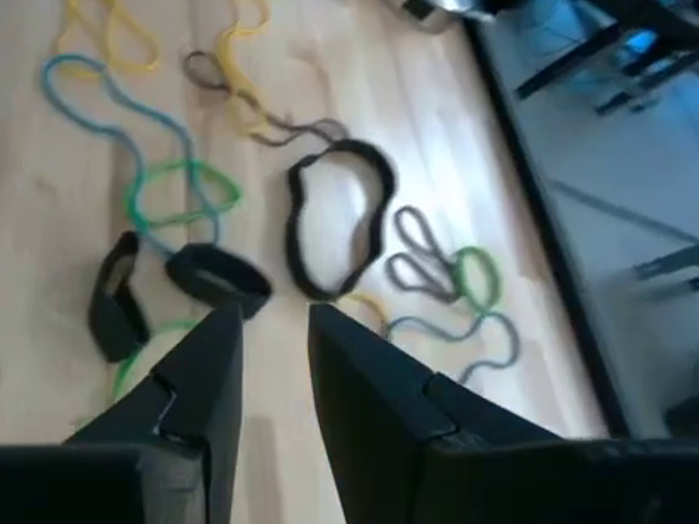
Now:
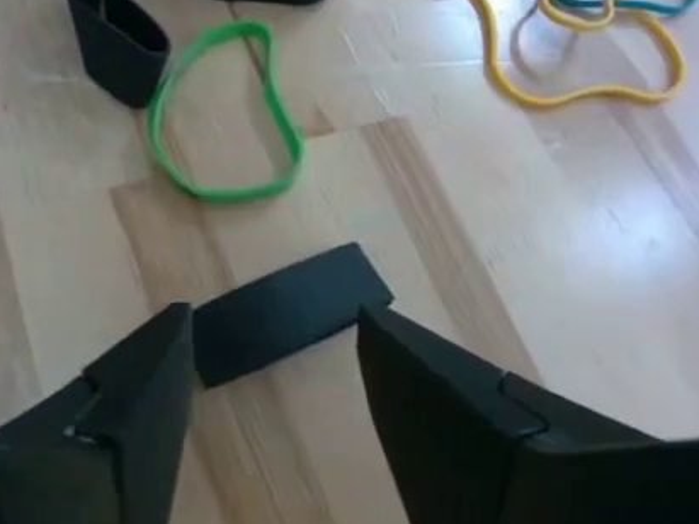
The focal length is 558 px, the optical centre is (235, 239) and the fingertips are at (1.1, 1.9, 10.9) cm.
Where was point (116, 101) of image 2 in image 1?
[100, 352]
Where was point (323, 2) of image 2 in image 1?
[250, 317]
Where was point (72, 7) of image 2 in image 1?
[97, 280]
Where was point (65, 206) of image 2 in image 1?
[42, 422]
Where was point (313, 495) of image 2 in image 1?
out of view
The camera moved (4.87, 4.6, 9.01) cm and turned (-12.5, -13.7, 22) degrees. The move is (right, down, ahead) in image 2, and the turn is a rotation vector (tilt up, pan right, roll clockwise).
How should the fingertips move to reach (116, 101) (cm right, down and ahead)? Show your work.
Same point in image 1: (100, 352)
Lens distortion: small
With the camera's turn undone = (100, 352) rotated by (12.5, 13.7, -22) degrees = (262, 245)
Disparity in x = 262 - 116 = 146 px
Pixels from centre = 262 - 235 = 27 px
Depth = (focal length * move right - pixels from centre * move ahead) / disparity = (558 * 4.87 - 27 * 9.01) / 146 = (2717.46 - 243.27) / 146 = 2474.19 / 146 = 16.9 cm
Right of the camera = (x - centre x) * depth / focal length = (116 - 235) * 16.9 / 558 = -3.6 cm
Down from the camera = (y - centre y) * depth / focal length = (101 - 239) * 16.9 / 558 = -4.2 cm
From the fingertips = (right, down, depth) - fingertips = (-3.6, -4.2, 16.9) - (1.1, 1.9, 10.9) = (-4.7, -6.1, 6.0) cm
Between the fingers? no
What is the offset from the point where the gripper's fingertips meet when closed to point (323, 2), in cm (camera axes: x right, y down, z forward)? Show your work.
Same point in image 1: (250, 317)
Lens distortion: small
With the camera's turn undone = (250, 317) rotated by (12.5, 13.7, -22) degrees = (390, 160)
Disparity in y = 160 - 2 = 158 px
Pixels from centre = 160 - 239 = -79 px
Depth = (focal length * move down - pixels from centre * move ahead) / disparity = (558 * 4.6 - (-79) * 9.01) / 158 = (2566.8 - (-711.79)) / 158 = 3278.59 / 158 = 20.8 cm
Right of the camera = (x - centre x) * depth / focal length = (323 - 235) * 20.8 / 558 = 3.3 cm
Down from the camera = (y - centre y) * depth / focal length = (2 - 239) * 20.8 / 558 = -8.8 cm
From the fingertips = (right, down, depth) - fingertips = (3.3, -8.8, 20.8) - (1.1, 1.9, 10.9) = (2.2, -10.7, 9.9) cm
Between the fingers? no
